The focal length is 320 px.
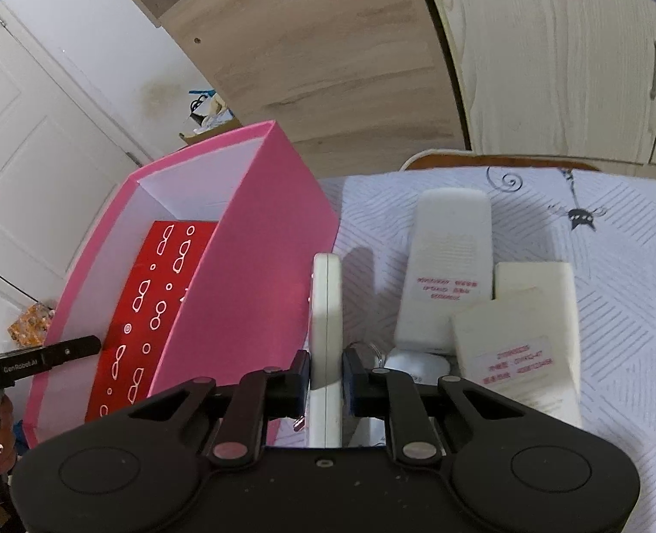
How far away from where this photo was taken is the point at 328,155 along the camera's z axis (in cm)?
68.6

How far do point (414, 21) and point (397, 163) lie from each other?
1.052 ft

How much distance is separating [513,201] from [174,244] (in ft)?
1.002

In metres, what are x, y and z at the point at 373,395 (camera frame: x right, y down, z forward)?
(0.014, 0.039, 0.091)

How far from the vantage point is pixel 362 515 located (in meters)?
0.039

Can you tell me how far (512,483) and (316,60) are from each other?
59.5 cm

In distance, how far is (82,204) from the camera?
1028mm

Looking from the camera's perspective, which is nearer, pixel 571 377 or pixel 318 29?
pixel 571 377

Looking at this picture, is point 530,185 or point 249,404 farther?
point 530,185

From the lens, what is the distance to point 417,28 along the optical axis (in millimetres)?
375

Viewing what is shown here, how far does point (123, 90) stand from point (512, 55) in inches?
55.25

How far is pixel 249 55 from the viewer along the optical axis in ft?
1.605

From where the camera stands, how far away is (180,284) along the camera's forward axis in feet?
0.881

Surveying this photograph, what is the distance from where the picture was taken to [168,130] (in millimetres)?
1224

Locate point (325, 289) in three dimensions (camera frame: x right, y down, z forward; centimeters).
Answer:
(-0.1, 1.1, 15.0)

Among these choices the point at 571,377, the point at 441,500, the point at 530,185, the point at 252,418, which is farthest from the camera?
the point at 530,185

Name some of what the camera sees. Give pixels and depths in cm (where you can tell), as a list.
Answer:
- long white remote [325, 315]: 14.2 cm
- pale patterned tablecloth [608, 245]
- red patterned packet [152, 297]: 27.2 cm
- pink box [260, 254]: 17.4 cm
- white block [540, 284]

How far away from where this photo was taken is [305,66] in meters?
0.492
